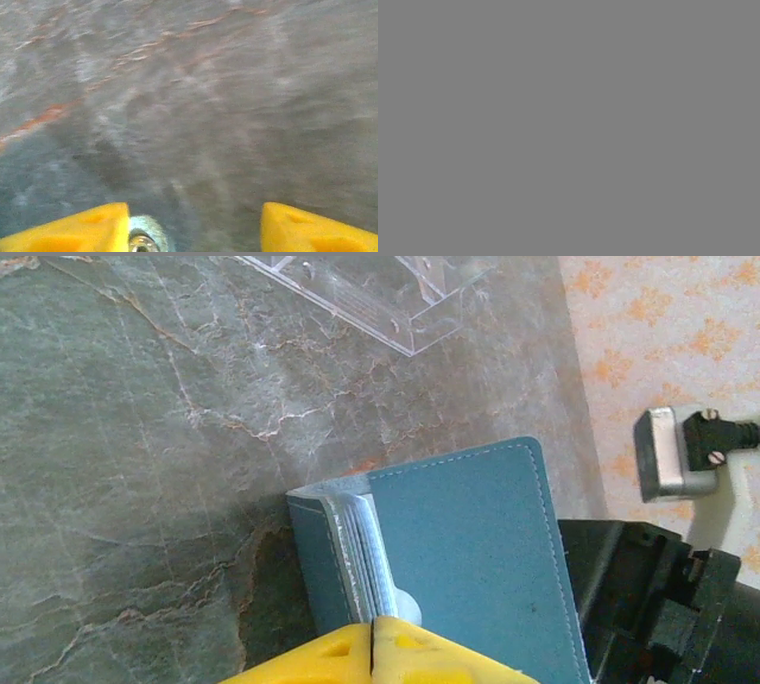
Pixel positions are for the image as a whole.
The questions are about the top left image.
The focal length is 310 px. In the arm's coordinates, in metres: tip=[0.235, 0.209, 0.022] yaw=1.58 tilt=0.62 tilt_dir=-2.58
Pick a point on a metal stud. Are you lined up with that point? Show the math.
Metal stud: pixel (142, 251)
Spot straight below the gripper: (206, 210)
Gap right in the picture ≈ -0.023 m
Gap up in the picture ≈ -0.016 m
Picture right, in the arm's axes = (cos(yaw), sin(yaw)) = (cos(1.58), sin(1.58)) = (-0.009, 1.000)
Picture up, in the arm's axes = (-sin(yaw), cos(yaw)) = (-1.000, -0.009)
Move = gap right × picture right + gap up × picture up = -0.023 × (-0.009, 1.000) + (-0.016) × (-1.000, -0.009) = (0.016, -0.023) m
New position = tip + move = (0.235, 0.209) + (0.016, -0.023) = (0.251, 0.186) m
Length of the move = √(0.016² + (-0.023)²) = 0.028 m
Lined up (within 0.02 m)? 0.028 ≥ 0.02, so no
